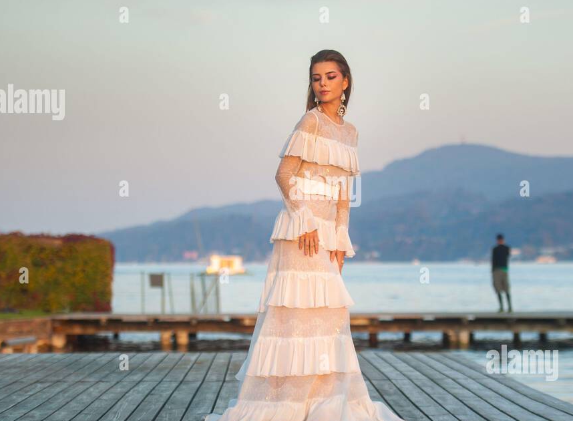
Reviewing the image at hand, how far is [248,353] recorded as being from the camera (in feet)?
18.3

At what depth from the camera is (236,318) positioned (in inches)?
800

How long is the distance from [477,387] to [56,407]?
3.50m

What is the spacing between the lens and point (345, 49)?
7.22 metres

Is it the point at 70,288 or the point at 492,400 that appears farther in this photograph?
the point at 70,288

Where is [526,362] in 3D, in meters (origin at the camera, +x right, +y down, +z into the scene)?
(5.24, 3.31, 19.33)

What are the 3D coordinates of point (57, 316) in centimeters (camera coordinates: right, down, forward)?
(-489, 226, 1935)

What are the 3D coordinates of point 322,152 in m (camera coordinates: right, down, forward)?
(0.22, -0.35, 5.48)

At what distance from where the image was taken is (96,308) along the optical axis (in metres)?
21.8

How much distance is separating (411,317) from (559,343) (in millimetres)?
5111

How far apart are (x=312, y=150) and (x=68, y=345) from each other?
1557cm

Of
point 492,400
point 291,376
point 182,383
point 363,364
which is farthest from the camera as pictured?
point 363,364

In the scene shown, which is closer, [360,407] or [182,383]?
[360,407]

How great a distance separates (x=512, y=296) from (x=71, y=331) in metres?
38.8

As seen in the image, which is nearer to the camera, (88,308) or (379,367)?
(379,367)

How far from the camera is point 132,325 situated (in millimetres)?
19982

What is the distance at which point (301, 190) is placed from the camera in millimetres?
5495

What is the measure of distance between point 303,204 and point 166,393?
8.93 feet

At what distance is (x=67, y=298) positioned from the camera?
20.7 metres

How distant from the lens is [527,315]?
810 inches

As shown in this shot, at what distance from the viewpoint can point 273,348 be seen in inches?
213

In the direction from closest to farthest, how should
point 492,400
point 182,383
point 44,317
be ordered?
point 492,400 < point 182,383 < point 44,317

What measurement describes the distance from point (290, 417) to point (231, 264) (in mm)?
37853
